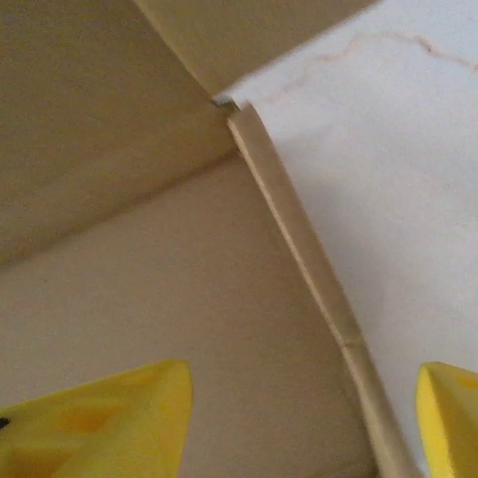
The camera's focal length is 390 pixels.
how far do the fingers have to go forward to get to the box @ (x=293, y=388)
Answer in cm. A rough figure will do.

5

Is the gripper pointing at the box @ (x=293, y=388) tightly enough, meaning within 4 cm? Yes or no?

No

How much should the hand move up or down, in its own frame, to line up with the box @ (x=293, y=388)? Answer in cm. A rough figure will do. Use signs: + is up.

-6

